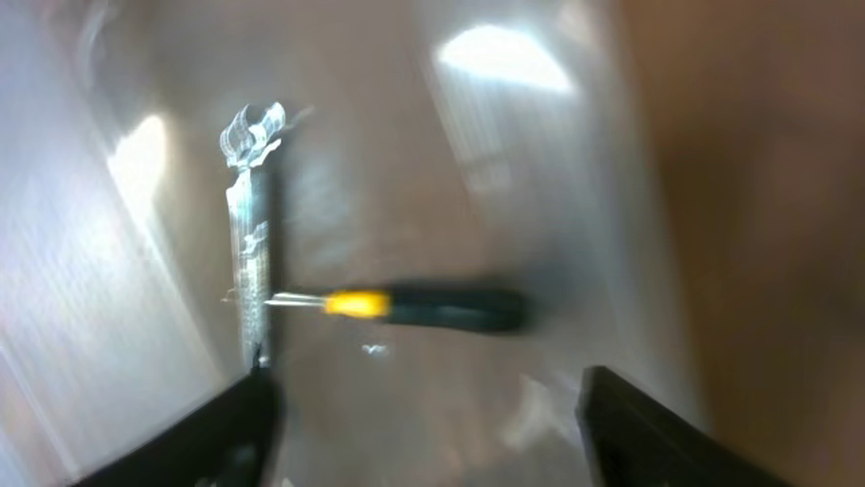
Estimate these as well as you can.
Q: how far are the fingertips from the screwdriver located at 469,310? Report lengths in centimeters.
14.3 centimeters
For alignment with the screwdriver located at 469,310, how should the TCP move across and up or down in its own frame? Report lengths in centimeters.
right by 2.1 centimeters, down by 6.0 centimeters
